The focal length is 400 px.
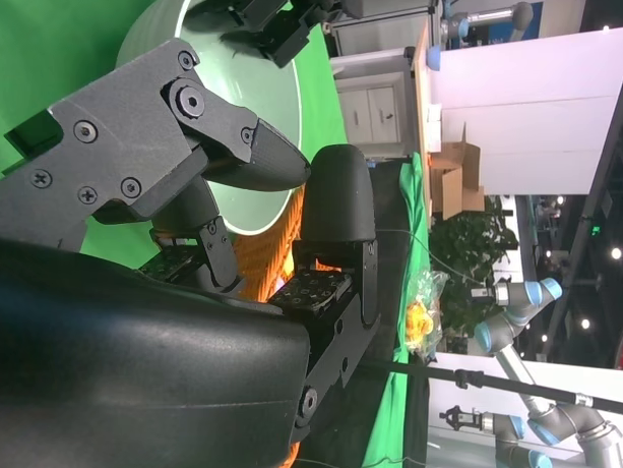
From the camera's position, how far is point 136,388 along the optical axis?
7.0 cm

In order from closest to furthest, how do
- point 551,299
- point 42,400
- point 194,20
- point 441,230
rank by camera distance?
point 42,400 → point 194,20 → point 551,299 → point 441,230

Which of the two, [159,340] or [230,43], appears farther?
[230,43]

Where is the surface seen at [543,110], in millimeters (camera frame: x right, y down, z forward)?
(1446, -771, 2442)

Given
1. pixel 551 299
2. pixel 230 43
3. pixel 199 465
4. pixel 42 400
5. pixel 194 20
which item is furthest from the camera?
pixel 551 299

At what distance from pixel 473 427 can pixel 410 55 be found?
6.130 feet

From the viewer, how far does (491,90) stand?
2453mm

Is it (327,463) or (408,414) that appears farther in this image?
(408,414)

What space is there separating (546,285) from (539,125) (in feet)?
5.274

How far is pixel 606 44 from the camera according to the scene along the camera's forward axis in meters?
2.184

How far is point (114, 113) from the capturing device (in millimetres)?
94

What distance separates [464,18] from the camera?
279.4 cm

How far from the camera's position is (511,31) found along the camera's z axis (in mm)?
2757

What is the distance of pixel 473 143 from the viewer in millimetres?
2684

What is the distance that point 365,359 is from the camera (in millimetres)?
974

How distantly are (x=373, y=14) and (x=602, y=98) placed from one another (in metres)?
1.478

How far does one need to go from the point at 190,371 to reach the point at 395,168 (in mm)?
1430

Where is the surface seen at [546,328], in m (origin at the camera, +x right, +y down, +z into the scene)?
(3.336, 1.339, 5.537)

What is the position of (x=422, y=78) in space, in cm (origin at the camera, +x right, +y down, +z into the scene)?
(59.8, -83.7, 212.8)

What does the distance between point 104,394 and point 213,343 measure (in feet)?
0.074

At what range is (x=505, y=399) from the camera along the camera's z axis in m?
1.720

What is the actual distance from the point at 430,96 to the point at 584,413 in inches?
73.83
